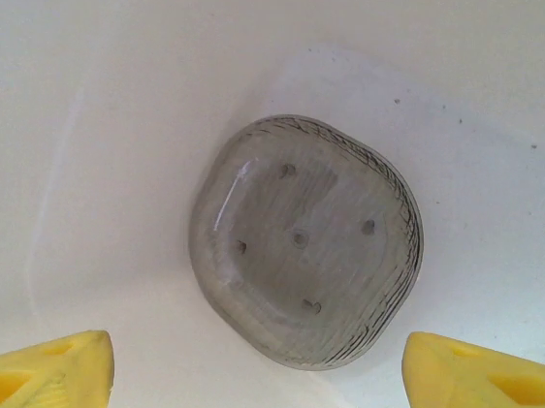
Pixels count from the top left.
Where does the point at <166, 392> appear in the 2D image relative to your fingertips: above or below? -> below
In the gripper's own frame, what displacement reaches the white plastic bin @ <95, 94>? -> left 7.3 cm; up 4.4 cm; forward 10.6 cm
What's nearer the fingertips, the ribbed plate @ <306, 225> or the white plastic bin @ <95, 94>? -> the white plastic bin
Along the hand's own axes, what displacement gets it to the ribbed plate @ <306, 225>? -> right 3.1 cm; down 4.5 cm; forward 14.7 cm
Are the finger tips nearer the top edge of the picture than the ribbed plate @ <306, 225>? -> no
